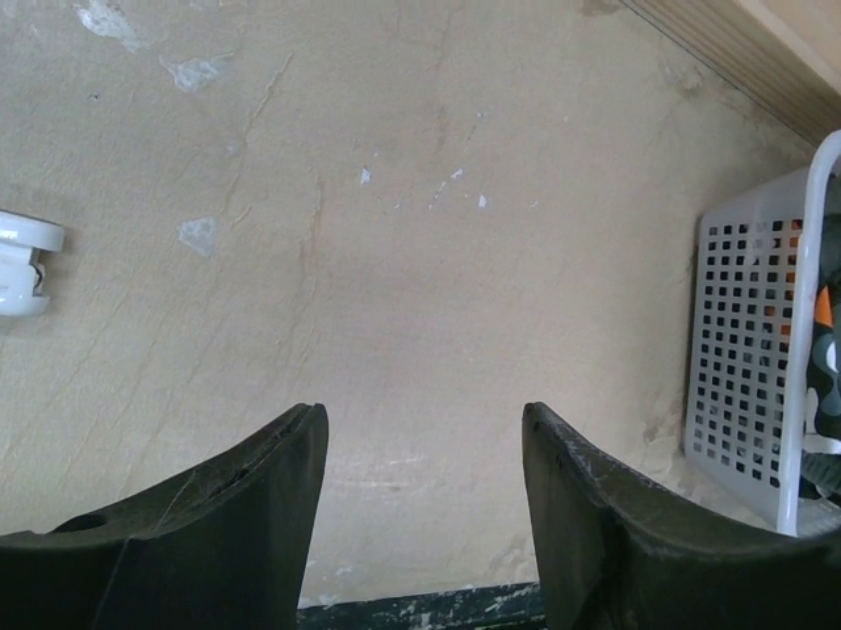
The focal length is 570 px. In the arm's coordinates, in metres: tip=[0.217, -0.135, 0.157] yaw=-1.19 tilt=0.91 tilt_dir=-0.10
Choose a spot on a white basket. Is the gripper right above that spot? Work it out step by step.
White basket: at (758, 232)
Where the gripper would land: (282, 356)
Error right in the picture: about 0.271 m
Error up in the picture: about 0.068 m
Picture right, in the arm's axes = (cos(yaw), sin(yaw)) = (cos(-1.19), sin(-1.19)) = (0.372, -0.928)
Picture up, in the arm's axes = (-sin(yaw), cos(yaw)) = (0.928, 0.372)
Move = error right * picture right + error up * picture up = 0.271 * (0.372, -0.928) + 0.068 * (0.928, 0.372) = (0.164, -0.226) m
Target = tip + move = (0.217, -0.135) + (0.164, -0.226) = (0.381, -0.361) m
Length of the move = sqrt(0.164^2 + (-0.226)^2) = 0.279 m
Lined up (within 0.02 m)? 0.279 >= 0.02, so no
